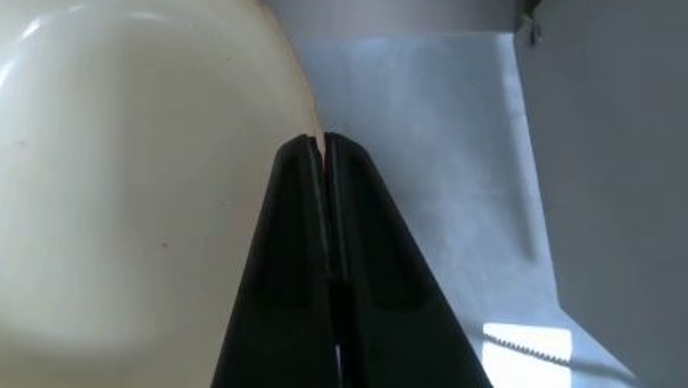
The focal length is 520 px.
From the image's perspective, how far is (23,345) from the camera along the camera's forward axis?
16.8 cm

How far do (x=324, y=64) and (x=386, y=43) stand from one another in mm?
114

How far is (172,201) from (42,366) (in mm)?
71

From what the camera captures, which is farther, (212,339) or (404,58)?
(404,58)

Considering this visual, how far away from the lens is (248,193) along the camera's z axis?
0.552ft

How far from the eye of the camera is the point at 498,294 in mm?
917

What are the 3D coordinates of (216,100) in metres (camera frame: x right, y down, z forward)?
(-0.042, -0.031, 0.167)

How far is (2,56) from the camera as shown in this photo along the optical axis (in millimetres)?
165

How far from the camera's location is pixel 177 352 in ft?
0.56

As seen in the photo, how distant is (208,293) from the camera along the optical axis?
0.17m

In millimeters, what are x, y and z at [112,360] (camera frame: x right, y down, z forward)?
(-79, 57, 171)

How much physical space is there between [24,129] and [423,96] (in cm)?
79.9

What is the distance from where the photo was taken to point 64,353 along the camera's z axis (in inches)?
6.69

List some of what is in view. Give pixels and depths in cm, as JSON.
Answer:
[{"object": "plate", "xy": [80, 182], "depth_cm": 17.4}]

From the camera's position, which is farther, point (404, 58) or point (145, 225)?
point (404, 58)

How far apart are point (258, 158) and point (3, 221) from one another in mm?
95

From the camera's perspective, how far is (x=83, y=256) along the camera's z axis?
17.4cm
